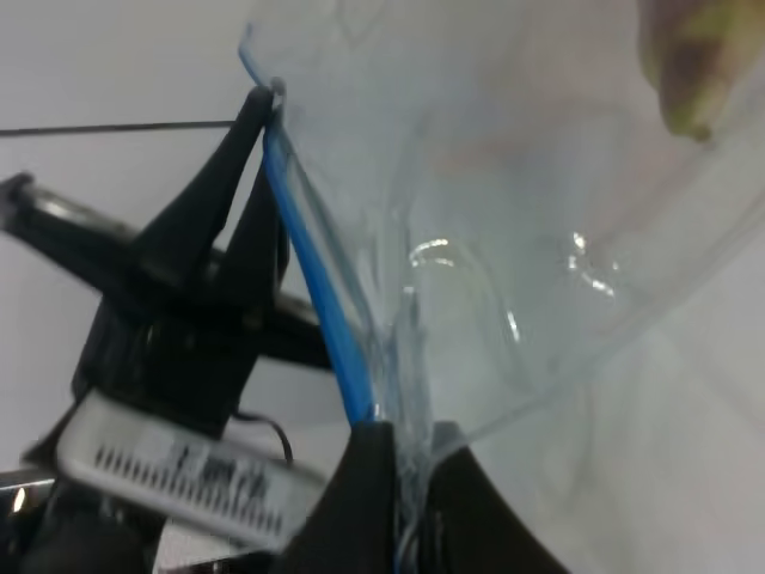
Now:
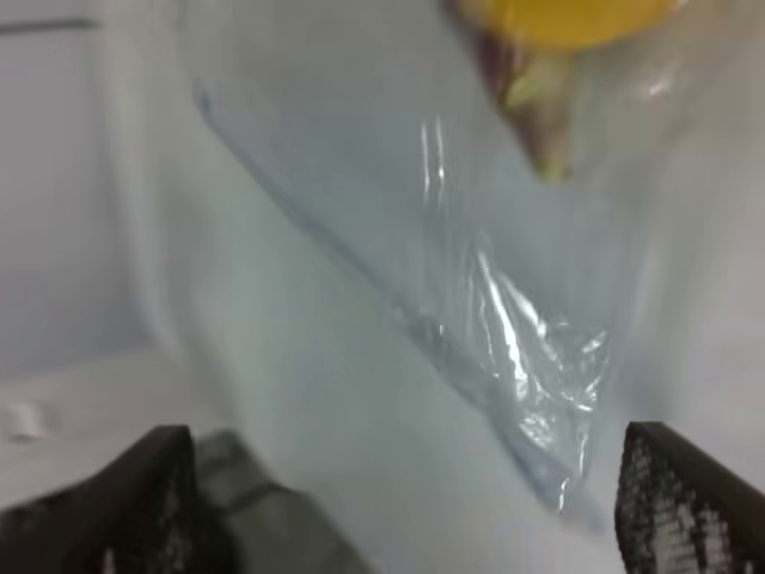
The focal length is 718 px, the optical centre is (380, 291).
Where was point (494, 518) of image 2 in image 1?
out of view
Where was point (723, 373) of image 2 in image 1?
out of view
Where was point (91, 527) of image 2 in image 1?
on the gripper
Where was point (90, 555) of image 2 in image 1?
on the gripper
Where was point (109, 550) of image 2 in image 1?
on the gripper
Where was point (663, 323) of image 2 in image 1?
out of view
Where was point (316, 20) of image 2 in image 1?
[563, 135]
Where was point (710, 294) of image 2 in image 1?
out of view
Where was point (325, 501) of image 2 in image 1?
out of view
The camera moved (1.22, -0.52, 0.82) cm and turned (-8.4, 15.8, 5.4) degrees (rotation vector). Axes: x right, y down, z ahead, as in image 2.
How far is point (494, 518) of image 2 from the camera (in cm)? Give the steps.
Same point in image 1: out of view, so can't triangulate
Depth by eye ≈ 31.5 cm
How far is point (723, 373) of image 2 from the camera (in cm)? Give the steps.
Same point in image 1: out of view, so can't triangulate
Depth by eye ≈ 20.0 cm
